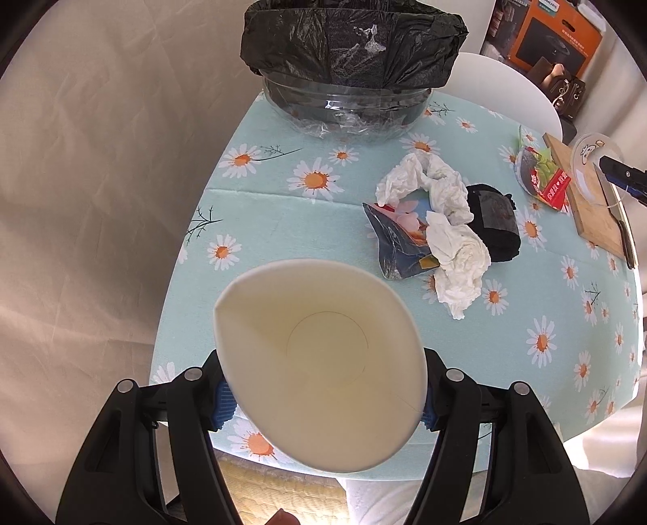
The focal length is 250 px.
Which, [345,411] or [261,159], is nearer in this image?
[345,411]

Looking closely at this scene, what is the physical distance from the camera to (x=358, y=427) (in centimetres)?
7.0

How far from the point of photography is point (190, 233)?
0.857ft

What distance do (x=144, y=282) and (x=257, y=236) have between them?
33.8cm

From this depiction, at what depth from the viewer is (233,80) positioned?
1.850 ft

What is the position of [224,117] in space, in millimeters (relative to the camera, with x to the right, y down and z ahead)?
(-283, -418, 586)

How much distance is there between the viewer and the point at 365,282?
8.5 cm

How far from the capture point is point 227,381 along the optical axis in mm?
70

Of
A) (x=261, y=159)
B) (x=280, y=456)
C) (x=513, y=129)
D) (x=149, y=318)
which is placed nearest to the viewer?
(x=280, y=456)

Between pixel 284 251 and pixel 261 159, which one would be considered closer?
pixel 284 251

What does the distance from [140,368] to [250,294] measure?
533 millimetres

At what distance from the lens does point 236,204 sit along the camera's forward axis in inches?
10.70

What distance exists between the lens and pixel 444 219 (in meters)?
0.190

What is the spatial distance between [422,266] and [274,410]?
190mm

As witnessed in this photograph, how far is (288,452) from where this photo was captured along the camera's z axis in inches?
2.38

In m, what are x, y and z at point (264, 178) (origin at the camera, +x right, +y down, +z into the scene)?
(-0.070, -0.101, 0.283)

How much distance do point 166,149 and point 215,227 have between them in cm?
31.7
